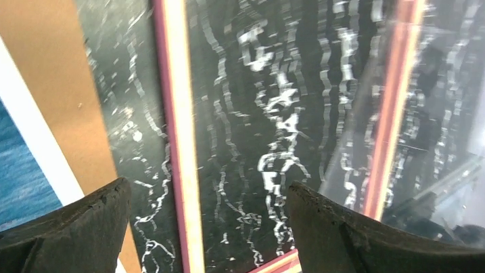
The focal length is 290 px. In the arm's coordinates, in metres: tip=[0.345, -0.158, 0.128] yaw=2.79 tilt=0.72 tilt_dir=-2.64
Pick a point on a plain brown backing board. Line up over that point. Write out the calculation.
Plain brown backing board: at (31, 7)
Going straight down, the gripper lands at: (138, 127)
Offset right in the image ≈ -0.063 m
Offset up in the image ≈ 0.088 m
Image right, in the arm's axes = (cos(yaw), sin(yaw)) = (cos(2.79), sin(2.79)) = (-0.939, 0.344)
Image up, in the arm's axes = (-sin(yaw), cos(yaw)) = (-0.344, -0.939)
Move = offset right × image right + offset up × image up = -0.063 × (-0.939, 0.344) + 0.088 × (-0.344, -0.939) = (0.029, -0.104) m
New position = tip + move = (0.345, -0.158) + (0.029, -0.104) = (0.374, -0.262) m
Distance to move = √(0.029² + (-0.104)²) = 0.108 m
Lined up before the move (within 0.02 m)? 0.108 ≥ 0.02, so no
